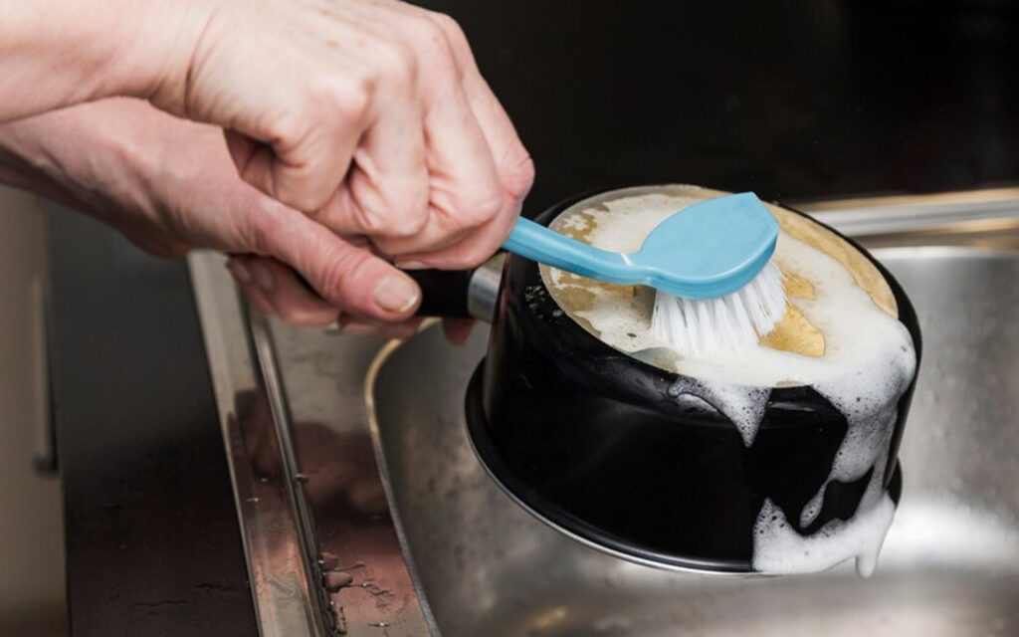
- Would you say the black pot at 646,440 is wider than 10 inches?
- no
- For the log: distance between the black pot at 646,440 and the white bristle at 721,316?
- 2.4 inches
